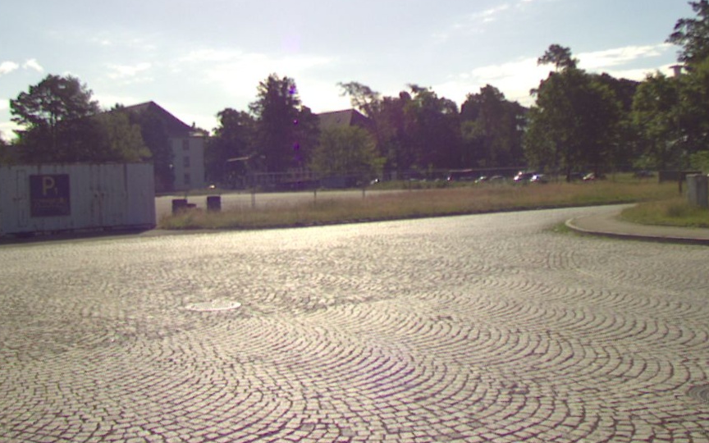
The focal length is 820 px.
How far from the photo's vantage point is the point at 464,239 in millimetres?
22737

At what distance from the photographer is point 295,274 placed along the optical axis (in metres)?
14.2

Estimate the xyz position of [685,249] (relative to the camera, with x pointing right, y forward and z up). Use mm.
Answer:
(6872, 17727, -559)

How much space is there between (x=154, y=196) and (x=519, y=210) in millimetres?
17850

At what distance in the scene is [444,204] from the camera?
41.0 m

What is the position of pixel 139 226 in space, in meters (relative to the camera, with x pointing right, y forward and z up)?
(-8.42, 31.35, -0.21)

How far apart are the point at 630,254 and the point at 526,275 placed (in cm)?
385

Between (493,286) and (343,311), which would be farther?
(493,286)

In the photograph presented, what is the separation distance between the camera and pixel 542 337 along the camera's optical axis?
792 cm

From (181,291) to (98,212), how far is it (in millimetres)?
19243

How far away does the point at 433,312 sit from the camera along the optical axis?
943 centimetres

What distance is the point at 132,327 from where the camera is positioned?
358 inches

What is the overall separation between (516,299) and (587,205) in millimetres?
35324

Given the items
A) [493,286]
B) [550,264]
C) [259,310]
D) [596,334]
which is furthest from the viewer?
[550,264]

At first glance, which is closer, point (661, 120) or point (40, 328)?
point (40, 328)

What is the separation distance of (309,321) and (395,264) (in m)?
6.25

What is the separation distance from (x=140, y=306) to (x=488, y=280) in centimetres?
512

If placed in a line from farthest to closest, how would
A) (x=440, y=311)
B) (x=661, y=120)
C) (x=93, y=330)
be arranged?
(x=661, y=120) → (x=440, y=311) → (x=93, y=330)

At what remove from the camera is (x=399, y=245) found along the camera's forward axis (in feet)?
68.1

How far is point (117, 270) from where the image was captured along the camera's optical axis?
16.2 meters

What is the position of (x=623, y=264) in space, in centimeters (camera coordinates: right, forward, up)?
(458, 1450, -71)

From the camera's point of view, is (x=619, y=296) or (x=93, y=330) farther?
(x=619, y=296)

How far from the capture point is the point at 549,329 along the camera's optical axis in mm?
8331
